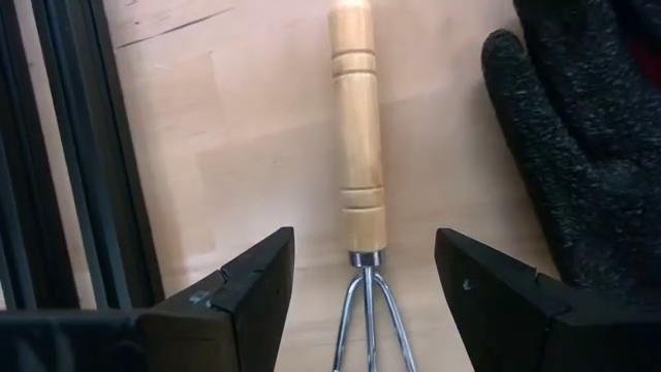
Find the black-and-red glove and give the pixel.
[589, 155]
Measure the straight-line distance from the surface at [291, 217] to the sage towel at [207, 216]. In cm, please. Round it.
I can't see the sage towel here.
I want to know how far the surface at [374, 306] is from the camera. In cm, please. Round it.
Roughly 14 centimeters.
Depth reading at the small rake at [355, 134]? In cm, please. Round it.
About 13 centimeters from the camera.
